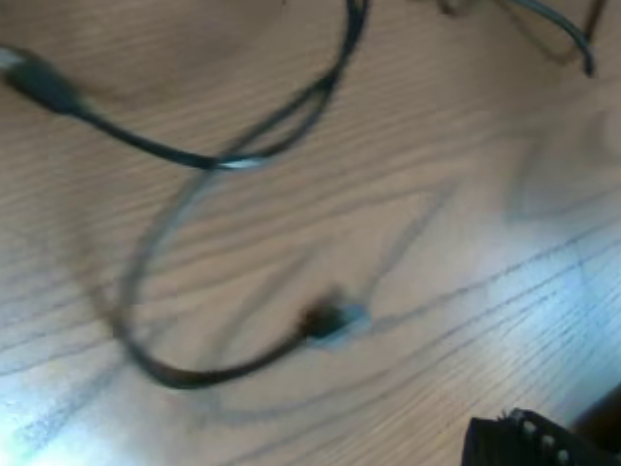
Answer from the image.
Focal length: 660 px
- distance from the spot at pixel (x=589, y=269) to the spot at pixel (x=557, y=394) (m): 0.087
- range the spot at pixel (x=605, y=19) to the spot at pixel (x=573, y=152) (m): 0.101
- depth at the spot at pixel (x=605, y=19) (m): 0.493
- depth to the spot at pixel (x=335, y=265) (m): 0.343
